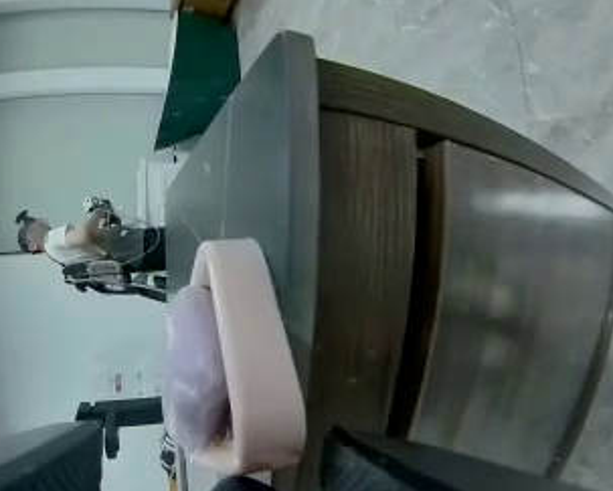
distance from camera to the spot at x=136, y=67 (feet)?
around 8.4 feet
I'd like the distance from the camera to the spot at x=47, y=390. In feet, please.
around 7.1 feet
Going by depth from the camera, is the spot at x=1, y=188 the nearer one relative to the spot at x=71, y=100?
yes
